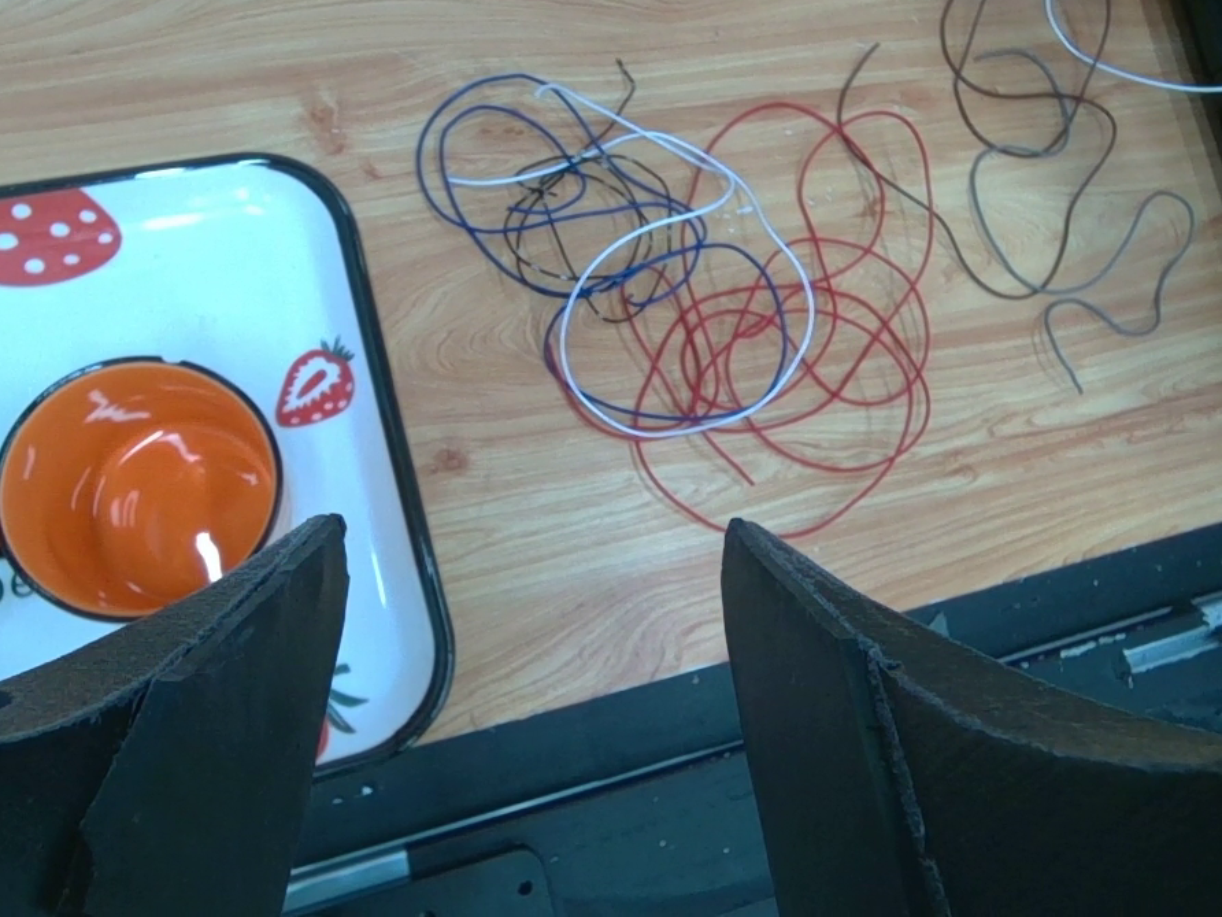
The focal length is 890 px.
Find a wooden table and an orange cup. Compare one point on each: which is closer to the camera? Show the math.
Wooden table: at (60, 54), depth ≈ 40.1 cm
Orange cup: at (134, 490), depth ≈ 34.9 cm
Depths: 34.9 < 40.1
Closer: orange cup
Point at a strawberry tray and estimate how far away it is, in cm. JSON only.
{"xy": [269, 239], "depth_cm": 39.6}
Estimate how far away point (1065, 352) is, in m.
0.471
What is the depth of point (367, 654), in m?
0.370
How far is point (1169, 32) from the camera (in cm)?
53.1
